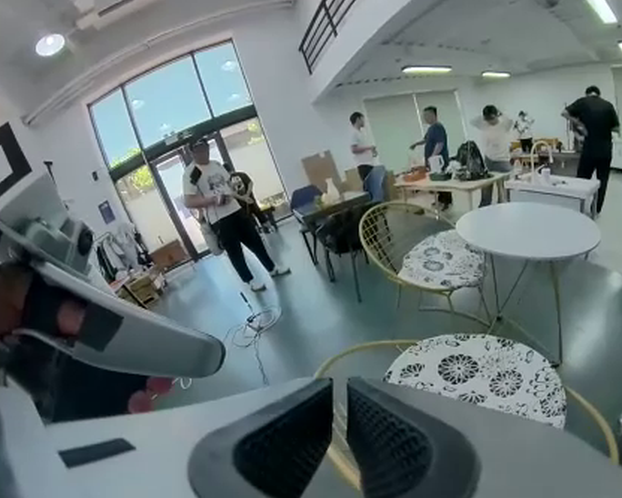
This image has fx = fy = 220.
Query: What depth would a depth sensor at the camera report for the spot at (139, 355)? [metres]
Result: 0.08 m
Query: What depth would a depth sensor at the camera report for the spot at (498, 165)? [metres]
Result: 2.00 m
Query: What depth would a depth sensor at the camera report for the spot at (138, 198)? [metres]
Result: 4.27 m
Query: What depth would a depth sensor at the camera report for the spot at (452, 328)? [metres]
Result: 1.09 m
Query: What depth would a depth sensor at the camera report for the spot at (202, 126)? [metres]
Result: 4.26 m
